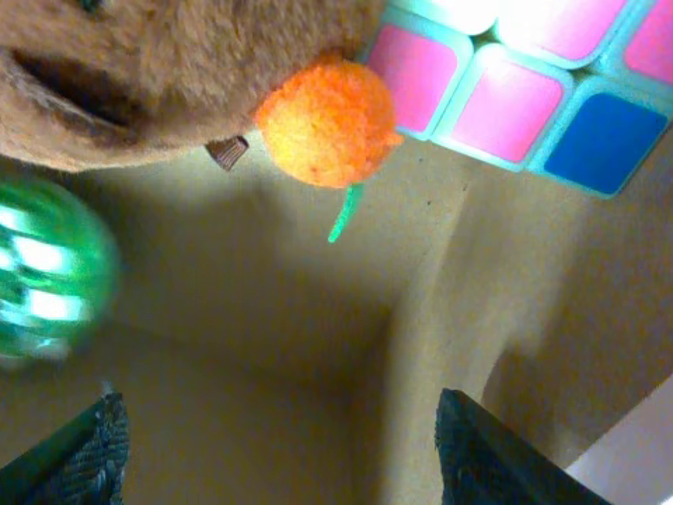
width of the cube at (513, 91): 18mm
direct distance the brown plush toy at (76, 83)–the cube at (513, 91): 74mm
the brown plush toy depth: 70mm
